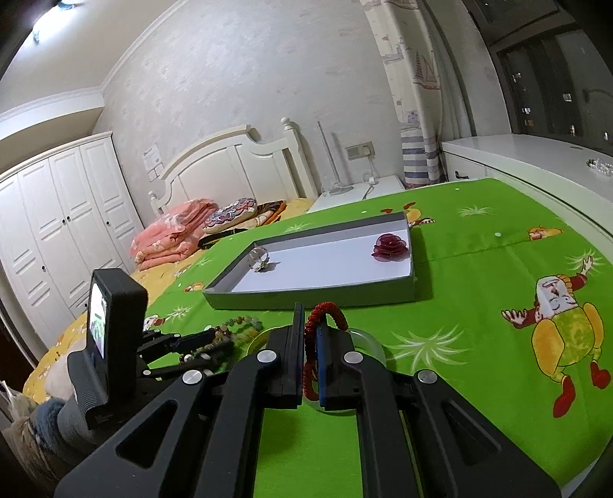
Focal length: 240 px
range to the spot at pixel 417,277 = 24.8 centimeters.
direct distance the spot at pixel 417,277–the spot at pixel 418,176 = 96.2 centimeters.
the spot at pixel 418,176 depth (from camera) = 102.1 centimeters.
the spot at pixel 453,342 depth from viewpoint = 15.8 centimeters.
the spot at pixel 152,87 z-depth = 137.6 centimeters.
